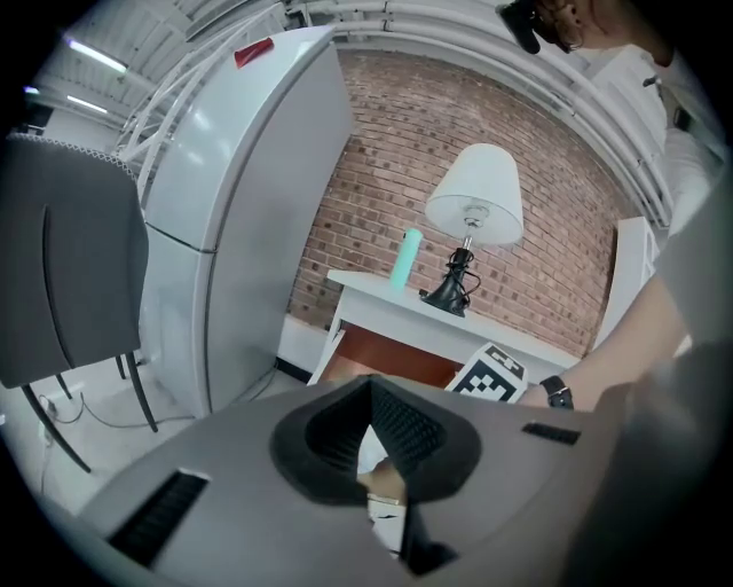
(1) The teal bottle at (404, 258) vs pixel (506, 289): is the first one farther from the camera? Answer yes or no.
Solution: No
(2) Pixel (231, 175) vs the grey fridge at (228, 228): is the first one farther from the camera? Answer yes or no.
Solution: No
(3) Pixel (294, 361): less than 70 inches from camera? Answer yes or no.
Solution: Yes
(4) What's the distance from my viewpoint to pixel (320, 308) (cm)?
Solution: 92.3 centimetres
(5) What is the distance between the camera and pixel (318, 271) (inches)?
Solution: 35.4 inches
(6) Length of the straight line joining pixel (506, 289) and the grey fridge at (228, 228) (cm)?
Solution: 121.5 centimetres
